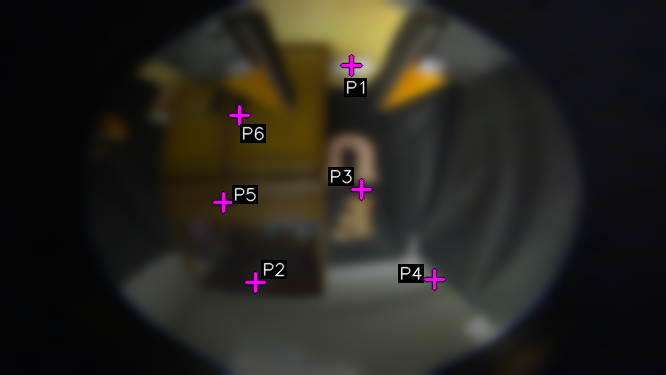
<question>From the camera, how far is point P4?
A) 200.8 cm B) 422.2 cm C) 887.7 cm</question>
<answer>A) 200.8 cm</answer>
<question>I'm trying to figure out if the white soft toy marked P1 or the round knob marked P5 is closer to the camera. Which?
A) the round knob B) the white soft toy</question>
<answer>A) the round knob</answer>
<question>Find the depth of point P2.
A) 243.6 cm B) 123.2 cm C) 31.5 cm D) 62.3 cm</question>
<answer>D) 62.3 cm</answer>
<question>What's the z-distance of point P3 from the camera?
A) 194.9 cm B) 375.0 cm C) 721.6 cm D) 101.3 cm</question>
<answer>D) 101.3 cm</answer>
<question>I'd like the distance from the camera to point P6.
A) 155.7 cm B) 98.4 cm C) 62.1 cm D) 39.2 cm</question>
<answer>D) 39.2 cm</answer>
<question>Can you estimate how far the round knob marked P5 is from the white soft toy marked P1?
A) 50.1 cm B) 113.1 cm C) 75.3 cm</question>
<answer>C) 75.3 cm</answer>
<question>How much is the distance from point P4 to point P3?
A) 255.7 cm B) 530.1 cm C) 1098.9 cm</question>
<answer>A) 255.7 cm</answer>
